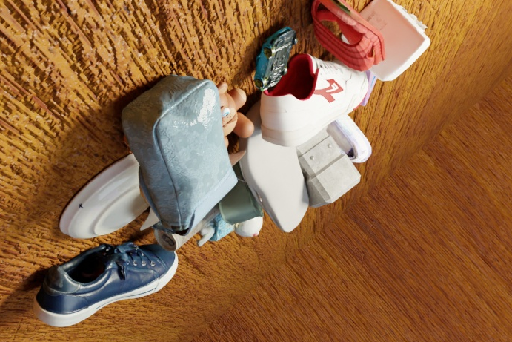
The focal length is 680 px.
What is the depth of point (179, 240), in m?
1.17
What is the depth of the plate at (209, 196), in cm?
98.2
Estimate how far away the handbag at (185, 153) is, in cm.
81.1
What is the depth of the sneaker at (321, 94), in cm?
103.4
